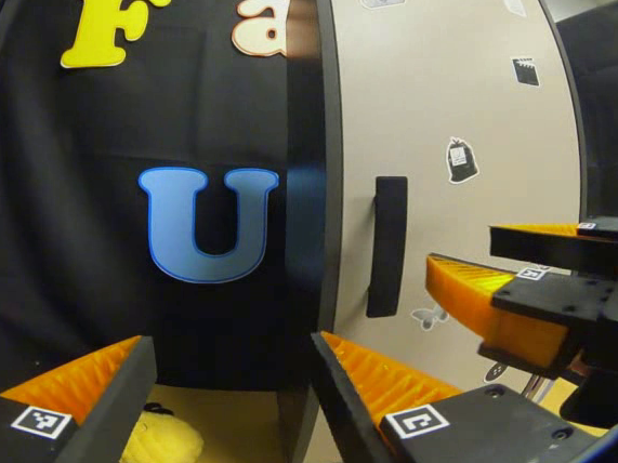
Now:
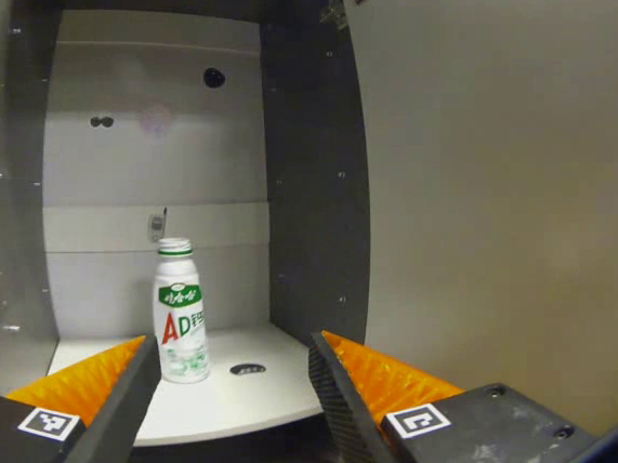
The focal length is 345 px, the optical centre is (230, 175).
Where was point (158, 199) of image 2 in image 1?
hidden
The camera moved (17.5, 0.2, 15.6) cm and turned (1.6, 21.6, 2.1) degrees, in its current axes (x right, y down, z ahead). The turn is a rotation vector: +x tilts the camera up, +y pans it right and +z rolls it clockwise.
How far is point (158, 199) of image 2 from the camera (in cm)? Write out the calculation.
Same point in image 1: hidden, so can't triangulate
Estimated depth ≈ 53.8 cm
